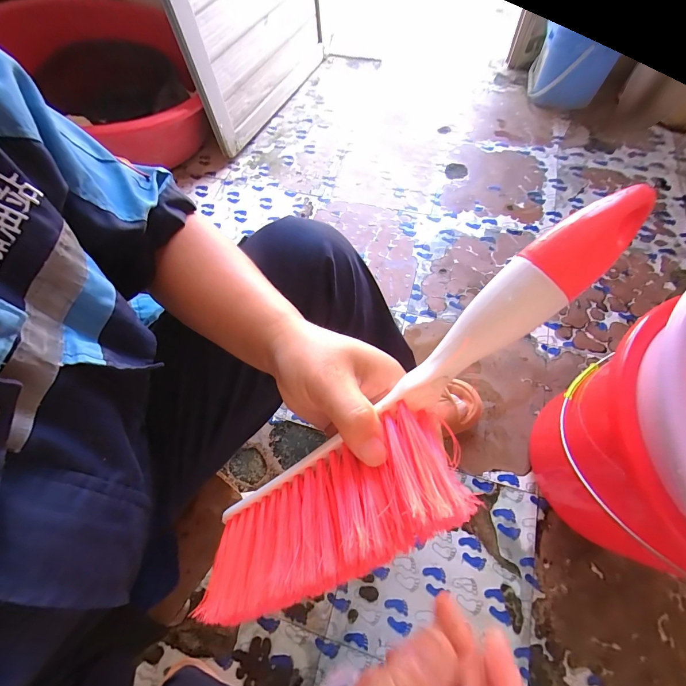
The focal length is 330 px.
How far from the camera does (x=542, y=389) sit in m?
0.676

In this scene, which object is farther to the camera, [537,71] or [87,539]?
[537,71]

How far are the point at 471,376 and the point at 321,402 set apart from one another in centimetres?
58.6

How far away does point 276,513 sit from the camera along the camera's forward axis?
202 millimetres

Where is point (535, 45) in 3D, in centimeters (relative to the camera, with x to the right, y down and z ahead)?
(74.0, -114.5, 126.7)

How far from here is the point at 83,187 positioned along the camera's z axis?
0.196 m

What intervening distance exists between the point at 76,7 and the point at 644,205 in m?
1.680

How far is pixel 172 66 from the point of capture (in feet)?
3.362

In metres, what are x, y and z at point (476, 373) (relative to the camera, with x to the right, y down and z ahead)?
(0.279, 0.064, 0.690)

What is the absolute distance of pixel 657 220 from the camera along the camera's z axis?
0.896 meters

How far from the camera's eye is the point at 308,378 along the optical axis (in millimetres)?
179

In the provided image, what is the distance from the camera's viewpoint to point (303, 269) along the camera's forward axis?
0.335 metres

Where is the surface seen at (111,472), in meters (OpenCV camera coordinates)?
(-0.137, 0.077, 0.195)

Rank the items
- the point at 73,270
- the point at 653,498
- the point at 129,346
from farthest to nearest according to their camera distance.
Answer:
the point at 653,498 > the point at 129,346 > the point at 73,270

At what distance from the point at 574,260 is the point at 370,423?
11.9 centimetres

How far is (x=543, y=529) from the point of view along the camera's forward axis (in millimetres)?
571

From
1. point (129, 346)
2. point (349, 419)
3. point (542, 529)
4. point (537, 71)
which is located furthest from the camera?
point (537, 71)

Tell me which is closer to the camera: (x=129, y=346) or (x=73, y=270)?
(x=73, y=270)

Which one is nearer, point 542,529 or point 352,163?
point 542,529

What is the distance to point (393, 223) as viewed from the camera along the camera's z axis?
881 mm

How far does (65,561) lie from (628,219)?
1.026ft

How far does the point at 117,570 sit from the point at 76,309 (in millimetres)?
153

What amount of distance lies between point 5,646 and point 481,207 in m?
1.066
